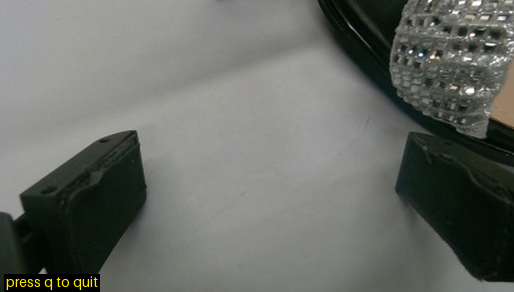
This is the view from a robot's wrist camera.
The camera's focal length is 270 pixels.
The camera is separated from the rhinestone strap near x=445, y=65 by 87 mm.
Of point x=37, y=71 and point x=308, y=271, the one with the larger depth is point x=37, y=71.
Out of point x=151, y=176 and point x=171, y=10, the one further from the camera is point x=171, y=10.
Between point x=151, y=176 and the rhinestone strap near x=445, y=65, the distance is 116 mm.
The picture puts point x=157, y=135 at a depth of 123 mm.
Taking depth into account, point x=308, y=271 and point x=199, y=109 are 84 mm apart.
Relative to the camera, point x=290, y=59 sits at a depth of 139 mm.
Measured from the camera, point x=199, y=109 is 128 mm away.
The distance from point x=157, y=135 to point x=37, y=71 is 71 mm.
